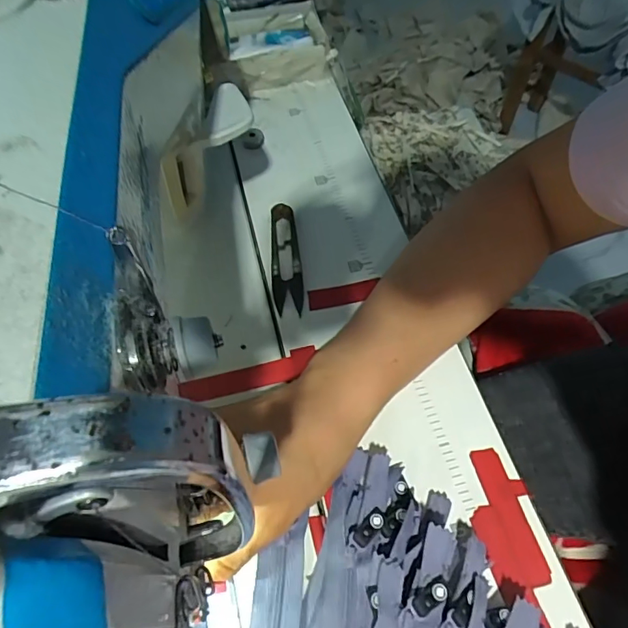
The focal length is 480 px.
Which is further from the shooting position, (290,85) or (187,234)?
(290,85)

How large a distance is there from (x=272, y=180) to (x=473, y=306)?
20.9 centimetres

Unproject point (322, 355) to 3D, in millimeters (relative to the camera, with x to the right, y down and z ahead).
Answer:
(5, 25, 284)

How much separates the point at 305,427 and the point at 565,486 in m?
0.336

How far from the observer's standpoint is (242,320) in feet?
1.131

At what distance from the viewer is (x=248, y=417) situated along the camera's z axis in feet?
0.807

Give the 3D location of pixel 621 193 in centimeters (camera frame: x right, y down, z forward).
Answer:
(18.3, -7.2, 28.5)

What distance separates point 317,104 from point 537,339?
0.386 metres

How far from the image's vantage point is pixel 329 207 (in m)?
0.406

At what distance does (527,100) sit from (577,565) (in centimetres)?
179.3

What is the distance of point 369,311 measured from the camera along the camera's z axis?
0.301 metres

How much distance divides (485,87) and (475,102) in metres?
0.106

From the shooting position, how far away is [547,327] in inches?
23.65

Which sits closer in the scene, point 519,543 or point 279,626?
point 279,626

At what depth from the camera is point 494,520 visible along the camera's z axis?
10.81 inches

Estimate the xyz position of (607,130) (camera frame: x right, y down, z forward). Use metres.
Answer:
(0.169, -0.106, 0.275)

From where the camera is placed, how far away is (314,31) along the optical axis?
1.655 ft

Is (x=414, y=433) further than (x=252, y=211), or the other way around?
(x=252, y=211)

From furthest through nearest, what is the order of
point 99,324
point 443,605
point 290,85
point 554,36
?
1. point 554,36
2. point 290,85
3. point 443,605
4. point 99,324

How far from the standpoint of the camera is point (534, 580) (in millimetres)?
258

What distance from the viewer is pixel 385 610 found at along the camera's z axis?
0.758ft

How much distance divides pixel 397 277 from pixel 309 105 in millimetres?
257

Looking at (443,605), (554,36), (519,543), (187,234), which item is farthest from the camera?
(554,36)
